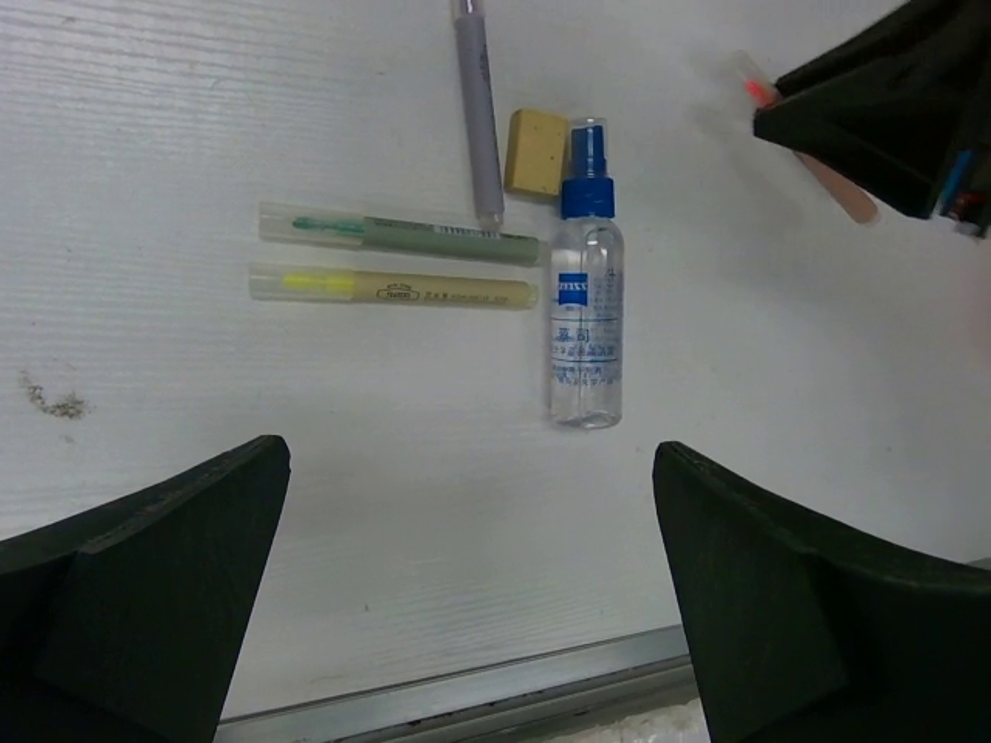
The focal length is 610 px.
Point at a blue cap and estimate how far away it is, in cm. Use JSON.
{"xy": [587, 197], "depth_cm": 25.1}
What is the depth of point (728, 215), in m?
0.305
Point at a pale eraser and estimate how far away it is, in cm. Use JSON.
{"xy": [536, 152], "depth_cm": 25.0}
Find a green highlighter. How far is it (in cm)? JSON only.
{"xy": [403, 236], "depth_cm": 24.0}
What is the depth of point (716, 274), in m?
0.308
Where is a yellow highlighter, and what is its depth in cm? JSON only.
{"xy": [395, 287], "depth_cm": 24.2}
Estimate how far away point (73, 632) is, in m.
0.075
